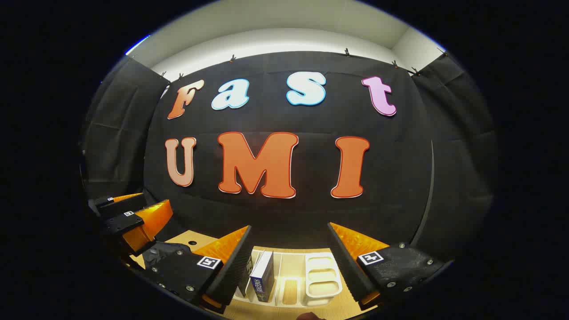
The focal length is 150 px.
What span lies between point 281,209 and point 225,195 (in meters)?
0.28

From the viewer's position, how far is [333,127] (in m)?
0.56

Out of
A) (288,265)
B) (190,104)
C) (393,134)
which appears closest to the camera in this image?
(288,265)

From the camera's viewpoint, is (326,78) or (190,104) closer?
(326,78)

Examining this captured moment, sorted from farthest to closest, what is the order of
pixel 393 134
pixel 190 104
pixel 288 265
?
pixel 190 104, pixel 393 134, pixel 288 265

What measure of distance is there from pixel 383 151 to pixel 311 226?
0.54 m

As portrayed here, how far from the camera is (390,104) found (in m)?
0.54

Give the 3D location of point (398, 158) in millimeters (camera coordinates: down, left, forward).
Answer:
(-31, -566, 555)

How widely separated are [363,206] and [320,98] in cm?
61.0

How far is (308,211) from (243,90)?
2.423ft

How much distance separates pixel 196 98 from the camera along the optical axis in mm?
639

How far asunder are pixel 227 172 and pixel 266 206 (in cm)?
24.9

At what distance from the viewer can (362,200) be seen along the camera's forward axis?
587 millimetres

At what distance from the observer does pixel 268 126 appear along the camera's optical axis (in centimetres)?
58.7

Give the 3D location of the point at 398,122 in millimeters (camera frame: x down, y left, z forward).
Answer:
(-243, -590, 539)

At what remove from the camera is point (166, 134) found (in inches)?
25.87

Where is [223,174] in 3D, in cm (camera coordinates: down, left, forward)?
(5.5, 28.1, 61.3)

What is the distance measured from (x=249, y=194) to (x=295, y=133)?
0.37 metres

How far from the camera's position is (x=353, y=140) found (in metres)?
0.56

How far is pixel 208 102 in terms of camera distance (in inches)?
24.85

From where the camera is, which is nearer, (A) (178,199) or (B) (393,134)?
(B) (393,134)

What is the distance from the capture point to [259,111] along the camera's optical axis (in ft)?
1.95

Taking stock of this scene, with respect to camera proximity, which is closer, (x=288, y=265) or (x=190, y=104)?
(x=288, y=265)
